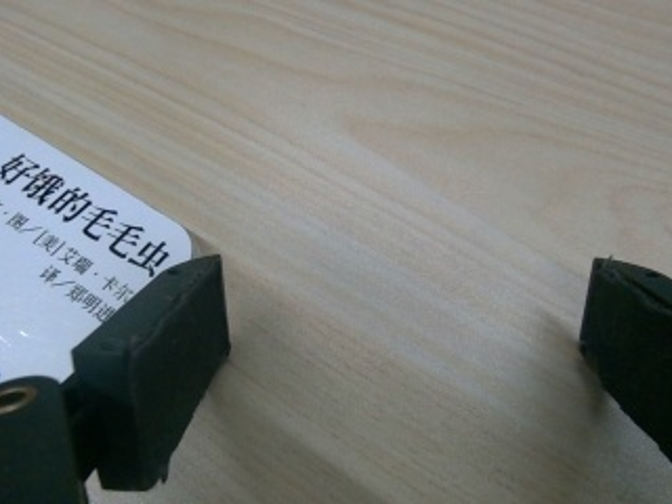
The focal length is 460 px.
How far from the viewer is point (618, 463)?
0.087m

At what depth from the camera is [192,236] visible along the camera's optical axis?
119mm

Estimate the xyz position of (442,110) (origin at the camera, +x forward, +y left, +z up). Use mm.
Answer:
(136, -32, 43)

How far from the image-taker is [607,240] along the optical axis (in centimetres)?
11.1

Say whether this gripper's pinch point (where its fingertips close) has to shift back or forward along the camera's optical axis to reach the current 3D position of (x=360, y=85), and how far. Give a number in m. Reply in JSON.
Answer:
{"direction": "forward", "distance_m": 0.031}

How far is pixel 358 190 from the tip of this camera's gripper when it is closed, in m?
0.028

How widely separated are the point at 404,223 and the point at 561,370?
0.050 metres

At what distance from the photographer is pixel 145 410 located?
2.48 inches

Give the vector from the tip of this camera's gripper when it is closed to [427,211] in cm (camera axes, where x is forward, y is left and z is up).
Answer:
(0.7, -0.9, 1.7)

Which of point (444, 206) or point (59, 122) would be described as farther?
point (59, 122)

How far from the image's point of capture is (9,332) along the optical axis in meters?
0.097

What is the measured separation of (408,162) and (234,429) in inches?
3.17

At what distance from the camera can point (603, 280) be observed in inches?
3.07

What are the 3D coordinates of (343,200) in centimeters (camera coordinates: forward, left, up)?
(12.2, -0.2, 1.4)

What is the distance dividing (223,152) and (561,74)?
0.108 meters

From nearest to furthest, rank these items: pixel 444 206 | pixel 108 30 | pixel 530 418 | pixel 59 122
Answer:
pixel 530 418 < pixel 444 206 < pixel 59 122 < pixel 108 30

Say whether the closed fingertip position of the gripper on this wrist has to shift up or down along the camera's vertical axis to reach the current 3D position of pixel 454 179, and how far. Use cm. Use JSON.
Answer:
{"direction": "up", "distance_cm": 2.6}

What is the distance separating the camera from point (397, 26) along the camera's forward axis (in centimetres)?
15.6

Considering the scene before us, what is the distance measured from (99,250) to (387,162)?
0.246 ft

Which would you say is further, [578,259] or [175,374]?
[578,259]

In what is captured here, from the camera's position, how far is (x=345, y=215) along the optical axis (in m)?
0.119

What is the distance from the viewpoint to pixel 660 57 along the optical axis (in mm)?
142

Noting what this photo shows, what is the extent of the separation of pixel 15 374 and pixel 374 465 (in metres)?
0.073

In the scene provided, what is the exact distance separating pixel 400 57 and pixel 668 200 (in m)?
0.090

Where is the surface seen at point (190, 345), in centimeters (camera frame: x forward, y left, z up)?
(7.4, 2.3, -1.5)

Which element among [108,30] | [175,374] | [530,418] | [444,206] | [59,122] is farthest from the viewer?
[108,30]

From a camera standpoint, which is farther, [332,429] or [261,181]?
[261,181]
